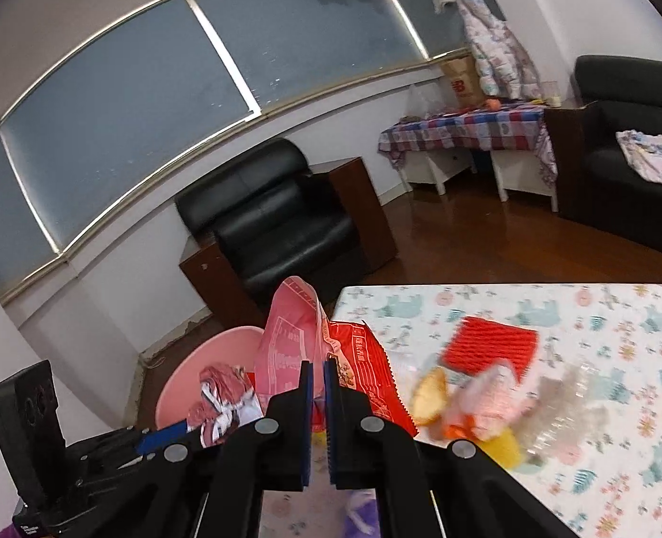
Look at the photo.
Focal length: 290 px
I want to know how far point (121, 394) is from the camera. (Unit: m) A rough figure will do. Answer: 1.3
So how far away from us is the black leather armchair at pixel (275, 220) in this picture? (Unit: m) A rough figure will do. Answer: 1.6
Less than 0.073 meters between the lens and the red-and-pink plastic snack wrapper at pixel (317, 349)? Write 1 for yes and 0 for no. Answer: 0
